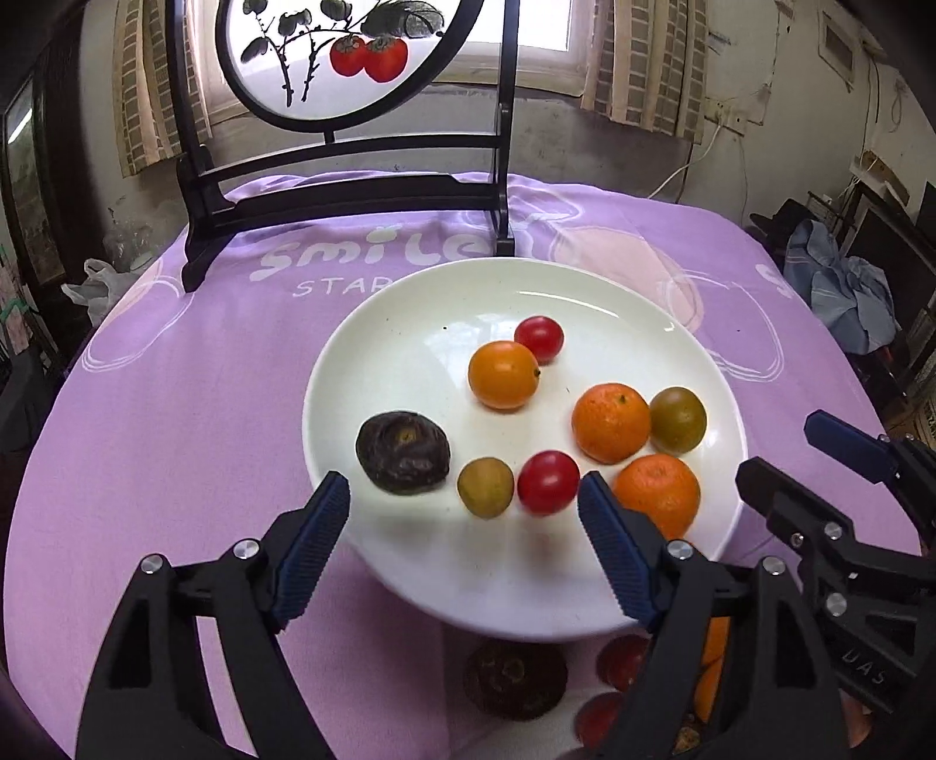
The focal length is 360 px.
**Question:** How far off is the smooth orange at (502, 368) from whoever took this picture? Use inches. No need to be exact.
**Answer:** Approximately 7 inches.

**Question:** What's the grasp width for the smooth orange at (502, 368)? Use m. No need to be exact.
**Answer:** Approximately 0.04 meters.

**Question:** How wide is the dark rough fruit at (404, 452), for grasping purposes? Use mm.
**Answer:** Approximately 45 millimeters.

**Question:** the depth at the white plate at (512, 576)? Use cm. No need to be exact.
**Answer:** Approximately 15 centimeters.

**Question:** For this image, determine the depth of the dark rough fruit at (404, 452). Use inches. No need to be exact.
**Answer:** Approximately 6 inches.

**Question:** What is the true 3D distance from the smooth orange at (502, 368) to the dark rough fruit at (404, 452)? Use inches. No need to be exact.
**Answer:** Approximately 3 inches.

